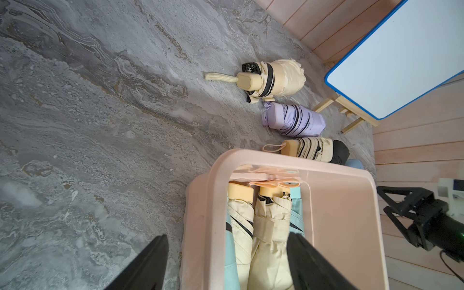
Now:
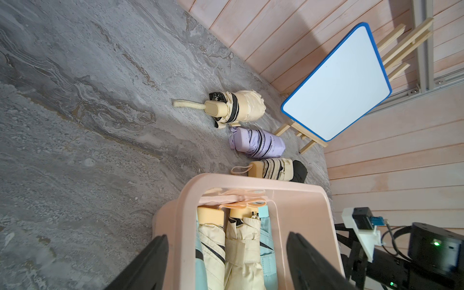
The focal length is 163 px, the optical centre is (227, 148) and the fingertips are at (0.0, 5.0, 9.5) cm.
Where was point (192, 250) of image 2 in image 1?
[222, 223]
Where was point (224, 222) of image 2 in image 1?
[253, 200]
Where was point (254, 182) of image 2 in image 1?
[287, 161]
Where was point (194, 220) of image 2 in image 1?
[225, 194]
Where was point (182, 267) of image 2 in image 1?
[213, 238]
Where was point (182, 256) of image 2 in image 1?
[213, 228]
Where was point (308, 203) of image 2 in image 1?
[348, 187]
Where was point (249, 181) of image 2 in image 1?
[282, 160]
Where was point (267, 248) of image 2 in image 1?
[297, 229]
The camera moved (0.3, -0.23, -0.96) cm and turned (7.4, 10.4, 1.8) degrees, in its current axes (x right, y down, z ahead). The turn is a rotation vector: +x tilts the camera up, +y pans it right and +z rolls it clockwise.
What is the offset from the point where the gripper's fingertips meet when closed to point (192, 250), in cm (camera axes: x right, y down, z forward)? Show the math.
Match in image 1: (222, 223)
Lens distortion: small
With the camera's turn undone = (222, 223) rotated by (-7.4, -10.4, -1.8) degrees = (193, 253)
Parallax in y = 253 − 250 = 3 px, too small to triangulate
Depth ≈ 11.2 cm
Right of the camera ≈ -2.5 cm
Down from the camera ≈ 6.6 cm
Offset = (right, down, depth) − fingertips = (-2.5, 6.6, 11.2) − (0.0, 5.0, 9.5) = (-2.5, 1.6, 1.7) cm
Between the fingers? no
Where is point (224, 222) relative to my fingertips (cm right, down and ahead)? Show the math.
Match in image 1: (253, 200)
Lens distortion: small
With the camera's turn undone = (253, 200) rotated by (-7.4, -10.4, -1.8) degrees = (226, 223)
Parallax in x = 226 − 224 = 2 px, too small to triangulate
Depth ≈ 28.0 cm
Right of the camera ≈ -0.6 cm
Down from the camera ≈ 12.0 cm
Offset = (right, down, depth) − fingertips = (-0.6, 12.0, 28.0) − (0.0, 5.0, 9.5) = (-0.6, 7.0, 18.5) cm
Between the fingers? no
